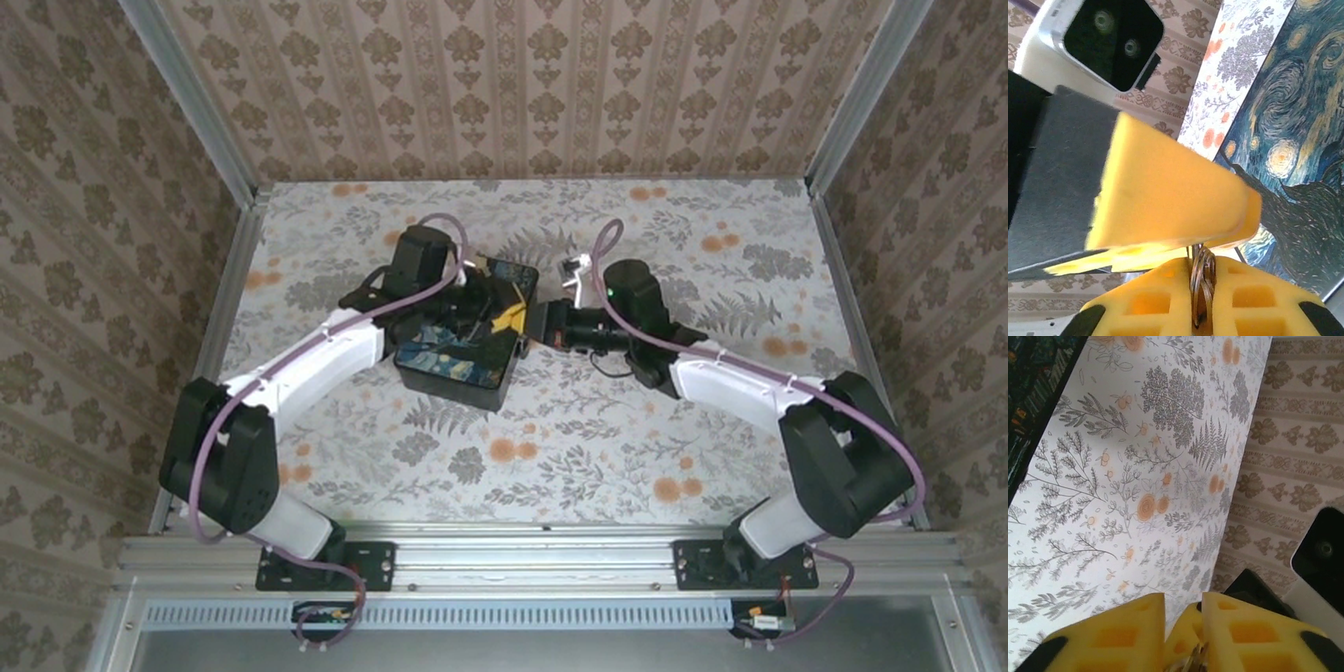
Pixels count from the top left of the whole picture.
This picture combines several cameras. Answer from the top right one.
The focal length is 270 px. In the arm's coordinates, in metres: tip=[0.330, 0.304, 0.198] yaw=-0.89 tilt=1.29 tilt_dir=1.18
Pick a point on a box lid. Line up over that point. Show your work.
Box lid: at (1321, 140)
Going straight down, the gripper lands at: (1200, 271)
Gap right in the image ≈ 0.003 m
Gap up in the image ≈ 0.090 m
Image right, in the arm's axes = (cos(yaw), sin(yaw)) = (cos(-0.89), sin(-0.89)) = (0.629, -0.777)
Image up, in the arm's axes = (-sin(yaw), cos(yaw)) = (0.777, 0.629)
Move = gap right × image right + gap up × image up = 0.003 × (0.629, -0.777) + 0.090 × (0.777, 0.629) = (0.072, 0.054) m
New position = tip + move = (0.330, 0.304) + (0.072, 0.054) = (0.402, 0.358) m
Length of the move = √(0.072² + 0.054²) = 0.090 m
Lined up before the move (within 0.02 m)? 0.090 ≥ 0.02, so no
